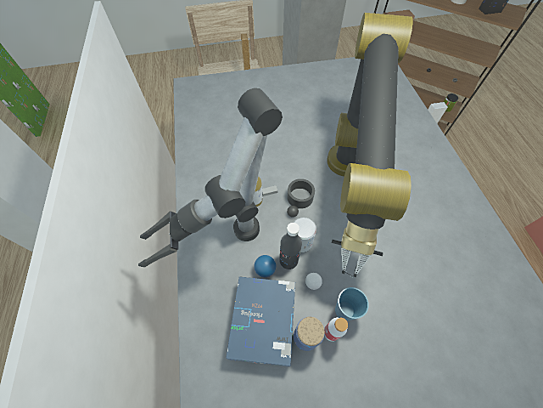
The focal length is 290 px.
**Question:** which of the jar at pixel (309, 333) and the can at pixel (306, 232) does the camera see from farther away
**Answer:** The can

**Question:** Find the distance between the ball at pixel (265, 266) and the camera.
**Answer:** 0.855 metres

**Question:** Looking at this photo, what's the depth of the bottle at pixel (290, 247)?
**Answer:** 0.785 metres

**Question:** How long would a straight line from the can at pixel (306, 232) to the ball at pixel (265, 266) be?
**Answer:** 0.157 metres

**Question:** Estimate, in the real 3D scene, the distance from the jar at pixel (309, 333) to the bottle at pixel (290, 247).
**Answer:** 0.214 metres

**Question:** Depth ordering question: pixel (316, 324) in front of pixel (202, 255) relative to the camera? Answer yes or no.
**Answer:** Yes

